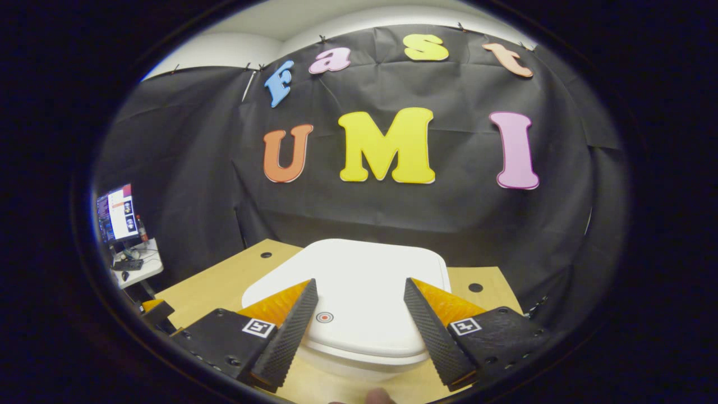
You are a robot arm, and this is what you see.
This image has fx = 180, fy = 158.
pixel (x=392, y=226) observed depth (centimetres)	63.3
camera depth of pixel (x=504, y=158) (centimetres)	40.4
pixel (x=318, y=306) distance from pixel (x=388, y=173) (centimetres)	54.1
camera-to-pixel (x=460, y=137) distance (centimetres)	46.6
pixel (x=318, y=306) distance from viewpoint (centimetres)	12.2
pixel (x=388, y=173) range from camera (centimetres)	59.6
